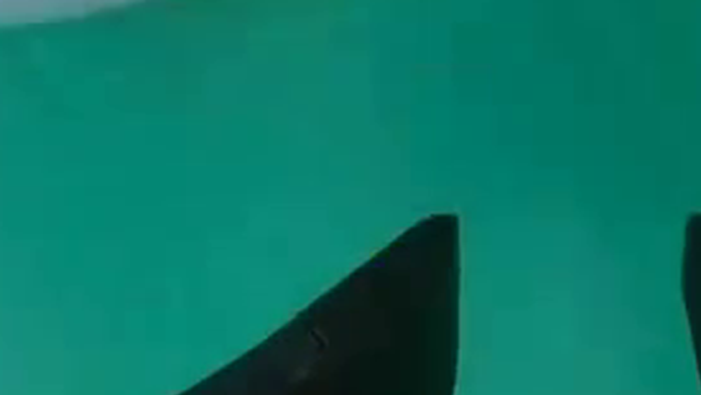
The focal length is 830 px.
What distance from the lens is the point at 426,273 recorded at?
88 millimetres

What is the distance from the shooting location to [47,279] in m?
0.19

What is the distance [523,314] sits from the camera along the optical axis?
6.38 inches

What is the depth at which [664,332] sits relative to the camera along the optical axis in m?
0.15

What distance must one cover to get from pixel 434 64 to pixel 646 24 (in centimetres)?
4.0

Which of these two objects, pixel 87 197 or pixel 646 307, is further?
pixel 87 197

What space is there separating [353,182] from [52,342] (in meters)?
0.08

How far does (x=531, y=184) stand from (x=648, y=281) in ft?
0.10

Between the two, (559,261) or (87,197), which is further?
(87,197)

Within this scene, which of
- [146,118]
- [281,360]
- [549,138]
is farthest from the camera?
[146,118]

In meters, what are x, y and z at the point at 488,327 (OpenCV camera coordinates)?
(0.028, 0.026, 0.165)

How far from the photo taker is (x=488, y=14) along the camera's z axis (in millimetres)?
147

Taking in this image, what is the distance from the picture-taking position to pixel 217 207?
17.3 centimetres

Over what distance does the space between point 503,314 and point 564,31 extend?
0.187 ft

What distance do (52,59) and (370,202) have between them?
69 mm

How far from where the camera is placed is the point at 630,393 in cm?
16.0

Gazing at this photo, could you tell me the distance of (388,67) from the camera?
0.509 ft

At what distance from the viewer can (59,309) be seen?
19.0 centimetres

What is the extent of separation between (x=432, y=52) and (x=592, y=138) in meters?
0.03

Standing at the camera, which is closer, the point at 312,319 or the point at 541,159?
the point at 312,319

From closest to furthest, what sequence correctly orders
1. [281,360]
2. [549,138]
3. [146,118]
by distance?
[281,360], [549,138], [146,118]

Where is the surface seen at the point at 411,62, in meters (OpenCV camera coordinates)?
(0.012, -0.025, 0.154)

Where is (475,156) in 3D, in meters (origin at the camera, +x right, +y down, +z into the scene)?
(0.024, -0.008, 0.156)
